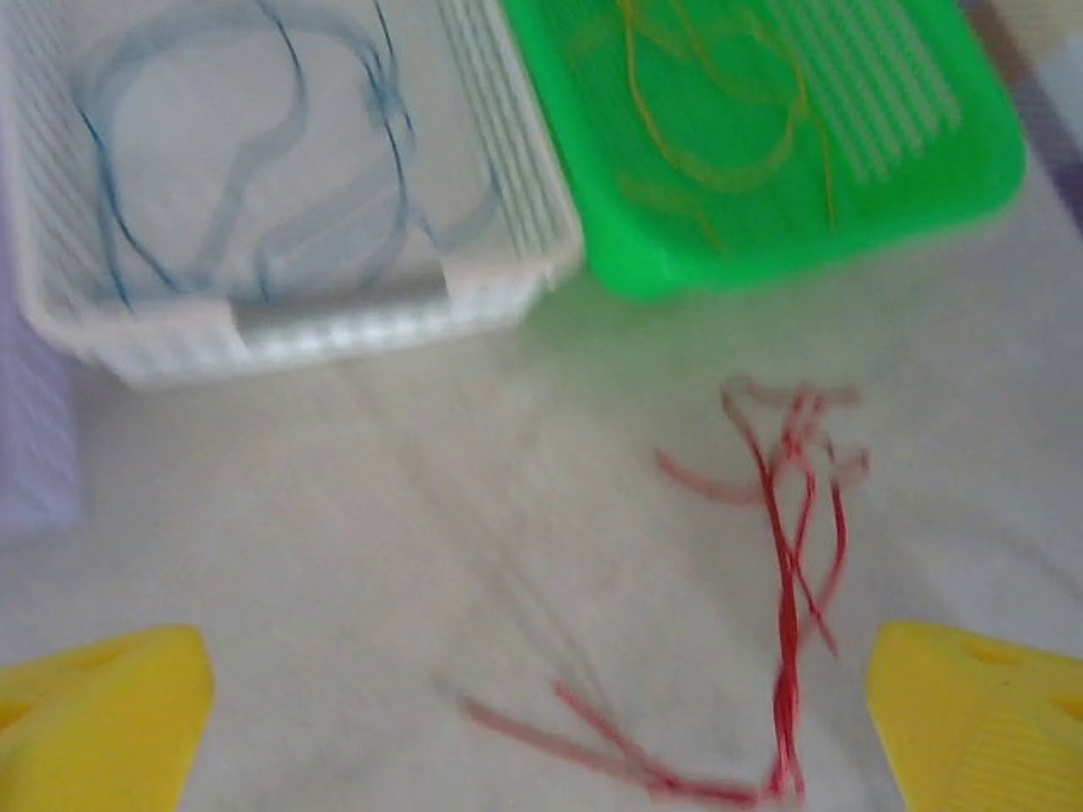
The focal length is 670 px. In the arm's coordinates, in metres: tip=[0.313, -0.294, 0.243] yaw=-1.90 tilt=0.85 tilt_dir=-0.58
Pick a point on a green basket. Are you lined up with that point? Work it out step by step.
Green basket: at (907, 105)
Spot straight below the gripper: (399, 659)
Offset right in the image: about 0.275 m
Offset up in the image: about 0.306 m
Image right, in the arm's axes = (cos(yaw), sin(yaw)) = (cos(-1.90), sin(-1.90)) = (-0.323, -0.946)
Image up, in the arm's axes = (-sin(yaw), cos(yaw)) = (0.946, -0.323)
Move = offset right * image right + offset up * image up = 0.275 * (-0.323, -0.946) + 0.306 * (0.946, -0.323) = (0.201, -0.359) m
Target = tip + move = (0.313, -0.294) + (0.201, -0.359) = (0.514, -0.653) m
Distance to move = sqrt(0.201^2 + (-0.359)^2) = 0.411 m
Lined up (within 0.02 m)? 0.411 >= 0.02, so no
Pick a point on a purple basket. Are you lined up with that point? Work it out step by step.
Purple basket: at (39, 444)
Spot straight below the gripper: (399, 659)
Offset right in the image: about -0.136 m
Offset up in the image: about 0.073 m
Image right, in the arm's axes = (cos(yaw), sin(yaw)) = (cos(-1.90), sin(-1.90)) = (-0.323, -0.946)
Image up, in the arm's axes = (-sin(yaw), cos(yaw)) = (0.946, -0.323)
Move = offset right * image right + offset up * image up = -0.136 * (-0.323, -0.946) + 0.073 * (0.946, -0.323) = (0.113, 0.105) m
Target = tip + move = (0.313, -0.294) + (0.113, 0.105) = (0.426, -0.189) m
Distance to move = sqrt(0.113^2 + 0.105^2) = 0.154 m
Lined up (within 0.02 m)? 0.154 >= 0.02, so no
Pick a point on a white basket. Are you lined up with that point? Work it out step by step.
White basket: at (479, 127)
Spot straight below the gripper: (399, 659)
Offset right in the image: about 0.025 m
Offset up in the image: about 0.274 m
Image right, in the arm's axes = (cos(yaw), sin(yaw)) = (cos(-1.90), sin(-1.90)) = (-0.323, -0.946)
Image up, in the arm's axes = (-sin(yaw), cos(yaw)) = (0.946, -0.323)
Move = offset right * image right + offset up * image up = 0.025 * (-0.323, -0.946) + 0.274 * (0.946, -0.323) = (0.251, -0.112) m
Target = tip + move = (0.313, -0.294) + (0.251, -0.112) = (0.564, -0.406) m
Distance to move = sqrt(0.251^2 + (-0.112)^2) = 0.275 m
Lined up (within 0.02 m)? 0.275 >= 0.02, so no
